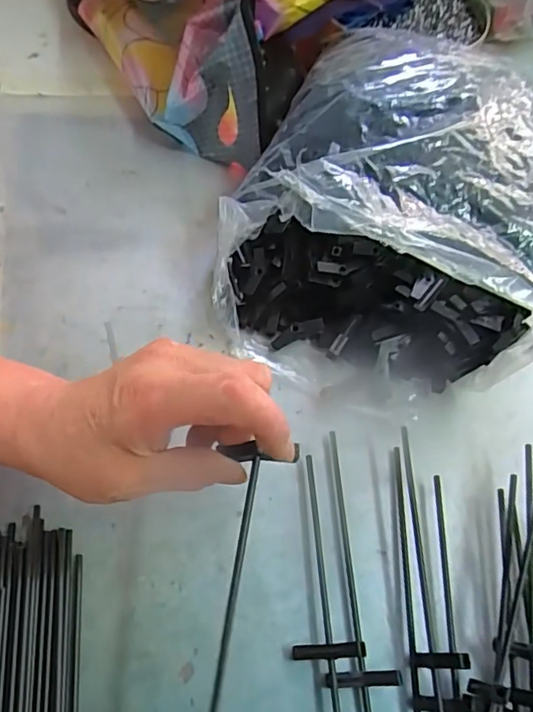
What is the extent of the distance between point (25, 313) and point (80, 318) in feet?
0.133

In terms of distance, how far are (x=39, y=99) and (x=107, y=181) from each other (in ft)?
0.391

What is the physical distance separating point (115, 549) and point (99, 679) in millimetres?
70

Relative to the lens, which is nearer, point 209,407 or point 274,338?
point 209,407

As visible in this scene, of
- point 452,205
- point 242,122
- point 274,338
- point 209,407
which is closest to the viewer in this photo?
point 209,407

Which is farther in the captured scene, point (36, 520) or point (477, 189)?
point (477, 189)

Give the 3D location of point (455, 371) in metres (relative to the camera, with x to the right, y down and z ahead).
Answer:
(0.136, 0.012, 0.396)

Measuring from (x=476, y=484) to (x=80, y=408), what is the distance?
0.278 m

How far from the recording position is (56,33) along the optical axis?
55.7cm

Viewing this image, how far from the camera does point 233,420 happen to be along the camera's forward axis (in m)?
0.208

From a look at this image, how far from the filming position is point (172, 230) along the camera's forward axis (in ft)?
1.465

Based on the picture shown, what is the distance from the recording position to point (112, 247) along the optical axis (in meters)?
0.429

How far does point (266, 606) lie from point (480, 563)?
0.492ft

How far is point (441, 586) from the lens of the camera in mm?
334

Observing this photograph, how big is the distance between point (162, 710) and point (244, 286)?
11.00 inches

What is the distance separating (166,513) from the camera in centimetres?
32.4

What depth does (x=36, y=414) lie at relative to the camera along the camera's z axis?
9.49 inches

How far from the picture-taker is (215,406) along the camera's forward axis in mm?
207

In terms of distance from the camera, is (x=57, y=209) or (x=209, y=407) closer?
(x=209, y=407)

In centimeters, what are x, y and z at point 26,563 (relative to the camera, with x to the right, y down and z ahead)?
(-14.1, 12.2, 29.3)

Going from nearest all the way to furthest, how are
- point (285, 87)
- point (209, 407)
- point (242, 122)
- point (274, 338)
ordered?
1. point (209, 407)
2. point (274, 338)
3. point (242, 122)
4. point (285, 87)

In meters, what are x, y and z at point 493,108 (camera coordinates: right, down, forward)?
(0.157, -0.170, 0.400)

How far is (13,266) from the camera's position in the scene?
16.13 inches
